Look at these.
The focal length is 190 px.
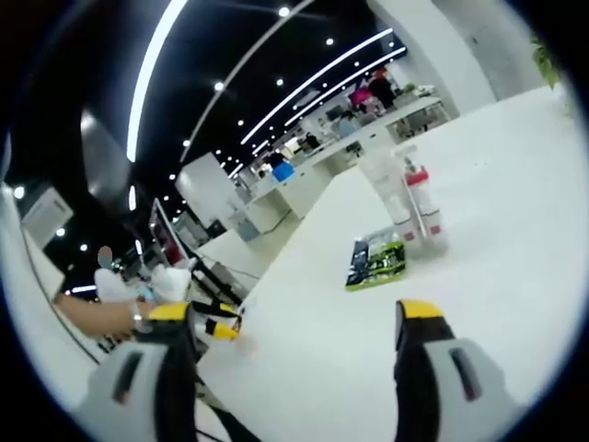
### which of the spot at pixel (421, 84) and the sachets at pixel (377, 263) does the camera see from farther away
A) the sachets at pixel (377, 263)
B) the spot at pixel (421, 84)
B

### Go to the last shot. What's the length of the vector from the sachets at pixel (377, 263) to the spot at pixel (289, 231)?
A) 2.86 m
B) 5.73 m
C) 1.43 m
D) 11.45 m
A

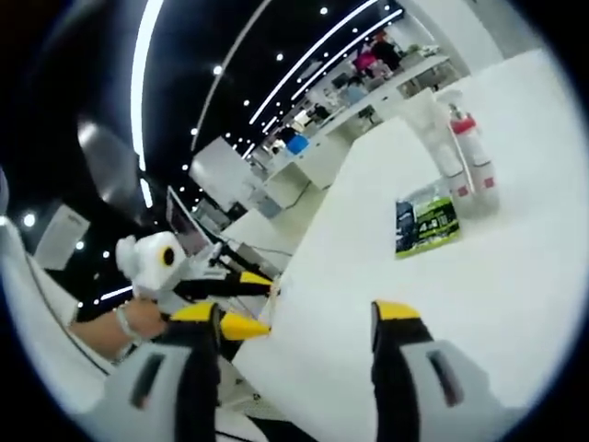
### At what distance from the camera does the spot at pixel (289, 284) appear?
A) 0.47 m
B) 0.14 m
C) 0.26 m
A

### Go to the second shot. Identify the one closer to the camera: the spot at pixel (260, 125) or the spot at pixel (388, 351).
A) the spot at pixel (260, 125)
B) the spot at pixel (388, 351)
B

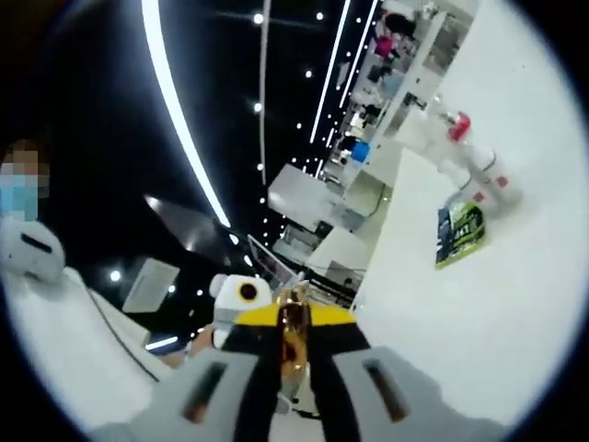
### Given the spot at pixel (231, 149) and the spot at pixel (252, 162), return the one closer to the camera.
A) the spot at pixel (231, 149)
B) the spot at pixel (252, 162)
A

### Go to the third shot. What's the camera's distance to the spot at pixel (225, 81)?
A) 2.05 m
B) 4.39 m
A

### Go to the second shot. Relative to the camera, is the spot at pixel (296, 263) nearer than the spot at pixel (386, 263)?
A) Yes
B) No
B

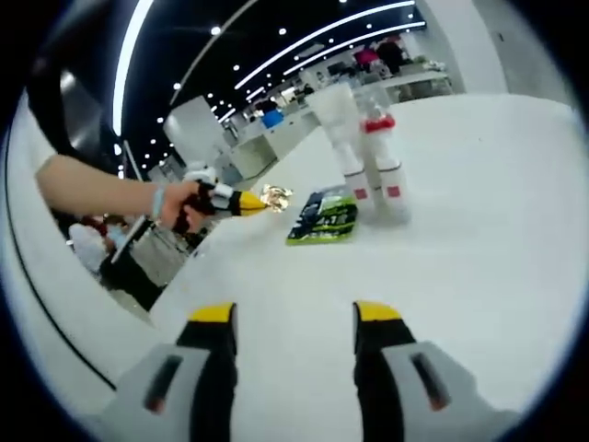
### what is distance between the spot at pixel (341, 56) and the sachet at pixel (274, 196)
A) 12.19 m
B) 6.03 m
B

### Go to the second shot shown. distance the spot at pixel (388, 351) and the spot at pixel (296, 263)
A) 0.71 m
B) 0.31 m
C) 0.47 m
C

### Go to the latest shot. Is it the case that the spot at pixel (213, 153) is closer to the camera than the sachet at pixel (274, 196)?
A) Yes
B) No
B

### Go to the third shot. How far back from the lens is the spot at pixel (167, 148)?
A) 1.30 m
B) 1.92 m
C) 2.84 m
B

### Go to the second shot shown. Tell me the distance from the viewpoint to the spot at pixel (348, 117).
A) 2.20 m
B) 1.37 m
A

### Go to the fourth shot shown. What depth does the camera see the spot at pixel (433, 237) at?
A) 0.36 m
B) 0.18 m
B

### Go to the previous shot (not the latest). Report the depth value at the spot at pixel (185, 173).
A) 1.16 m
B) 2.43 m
B

